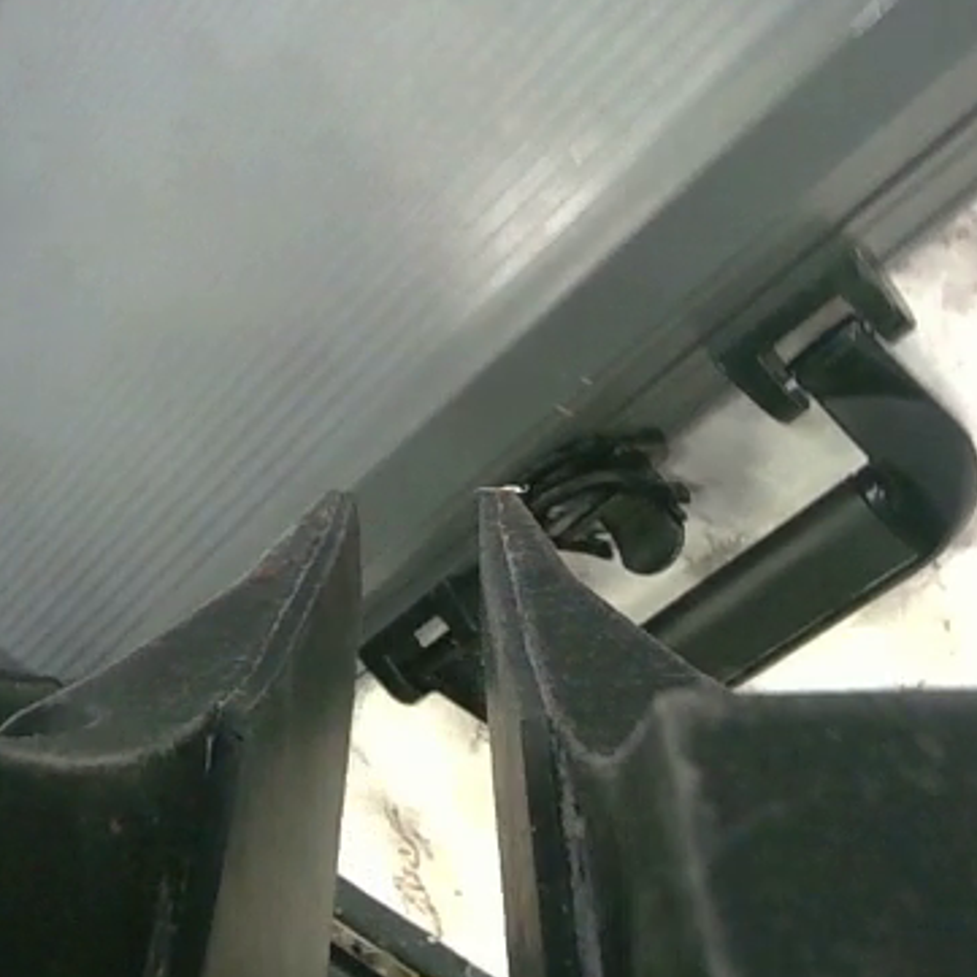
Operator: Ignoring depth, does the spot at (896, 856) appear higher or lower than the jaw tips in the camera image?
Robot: Lower
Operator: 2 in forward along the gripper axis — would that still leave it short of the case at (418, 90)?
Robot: Yes
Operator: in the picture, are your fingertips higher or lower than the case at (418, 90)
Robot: Lower
